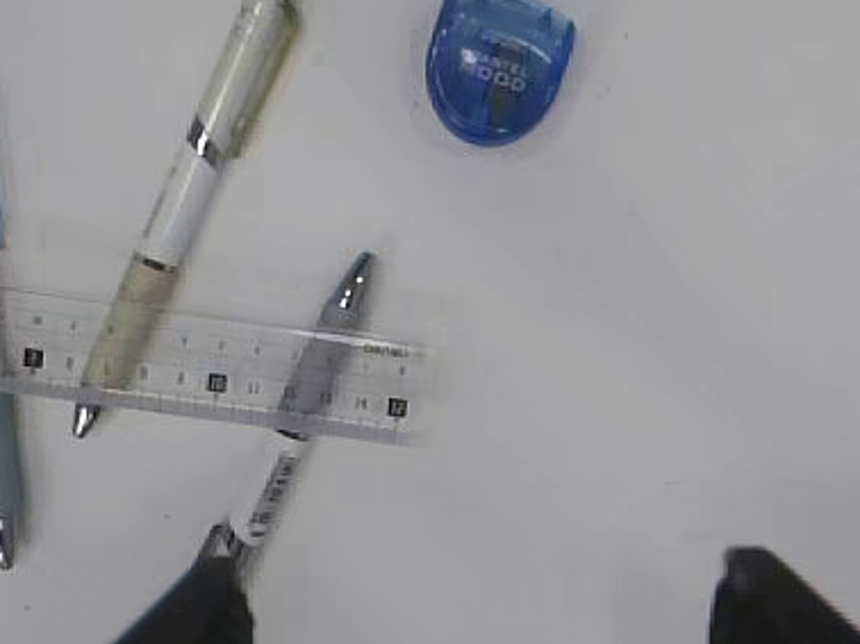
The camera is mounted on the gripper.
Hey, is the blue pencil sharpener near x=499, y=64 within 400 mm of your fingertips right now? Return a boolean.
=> true
